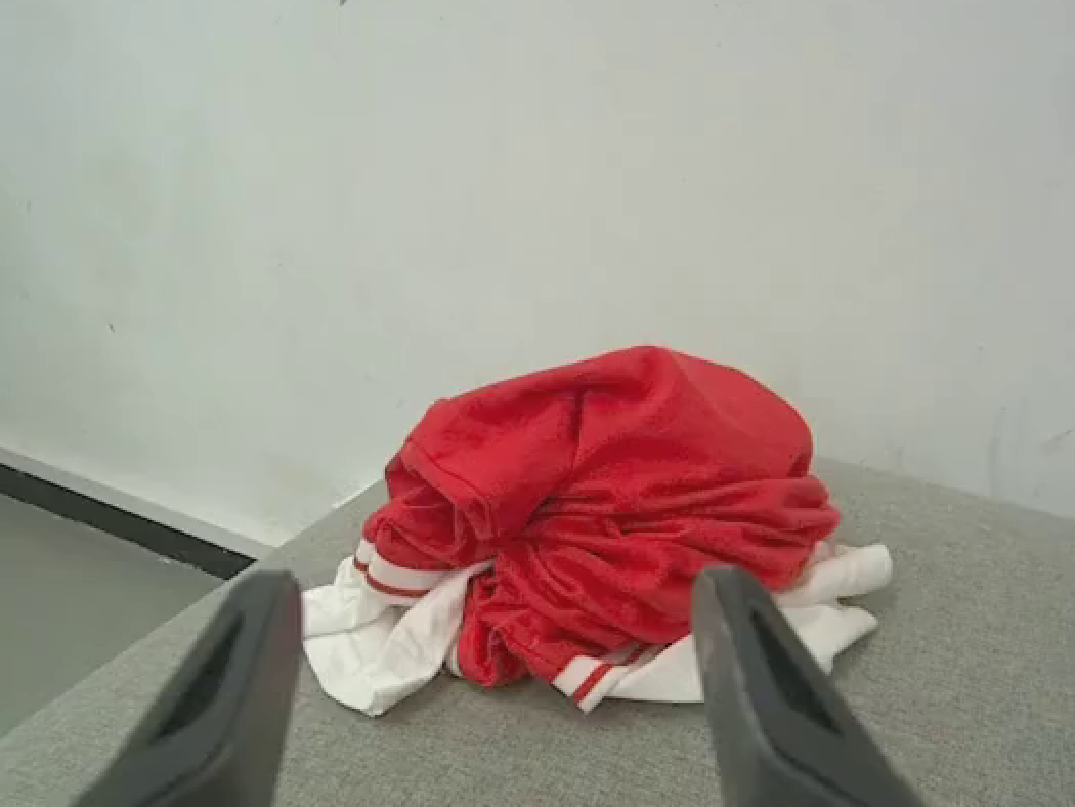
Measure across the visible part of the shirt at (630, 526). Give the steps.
Physical size ≈ 18.1 cm
Edge pixels: (355, 544), (839, 514)
Size in pixels = √((839 - 355)² + (544 - 514)²) = 485 px
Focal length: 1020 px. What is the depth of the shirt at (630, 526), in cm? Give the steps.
Distance = focal length · physical size / size in pixels = 1020 · 18.1 / 485 = 38.1 cm
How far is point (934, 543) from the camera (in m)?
0.458
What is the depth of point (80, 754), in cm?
35.2
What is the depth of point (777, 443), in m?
0.378
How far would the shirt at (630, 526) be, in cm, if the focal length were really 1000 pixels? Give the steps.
Distance = focal length · physical size / size in pixels = 1000 · 18.1 / 485 = 37.3 cm
